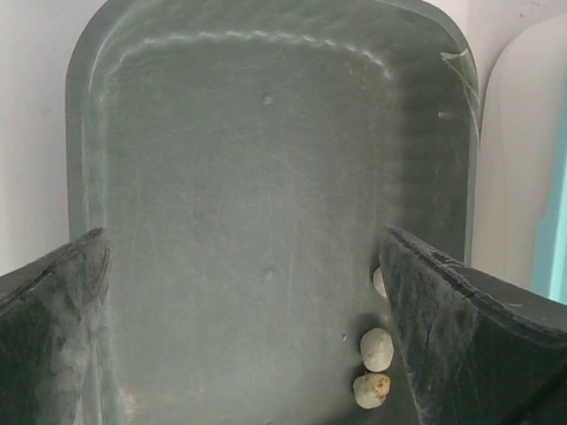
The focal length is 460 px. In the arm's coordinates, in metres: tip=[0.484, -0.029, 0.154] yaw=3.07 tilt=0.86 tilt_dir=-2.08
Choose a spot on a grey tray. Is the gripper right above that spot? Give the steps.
Grey tray: pixel (264, 117)
Spot straight below the gripper: (144, 190)
Error right in the picture ~ 0.079 m
Error up in the picture ~ 0.043 m
Picture right, in the arm's axes = (cos(yaw), sin(yaw)) = (cos(3.07), sin(3.07)) = (-0.997, 0.072)
Picture up, in the arm's axes = (-sin(yaw), cos(yaw)) = (-0.072, -0.997)
Move = error right * picture right + error up * picture up = 0.079 * (-0.997, 0.072) + 0.043 * (-0.072, -0.997) = (-0.082, -0.037) m
Target = tip + move = (0.484, -0.029) + (-0.082, -0.037) = (0.402, -0.066) m
Distance to move = sqrt((-0.082)**2 + (-0.037)**2) = 0.090 m
Lined up (within 0.02 m)? 0.090 >= 0.02, so no
